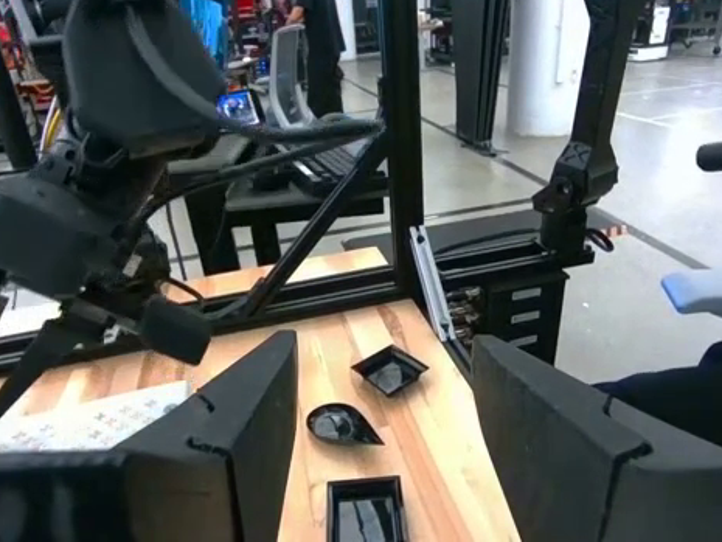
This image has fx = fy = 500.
tool tip to the small dark plate at x=365, y=510: 35.4cm
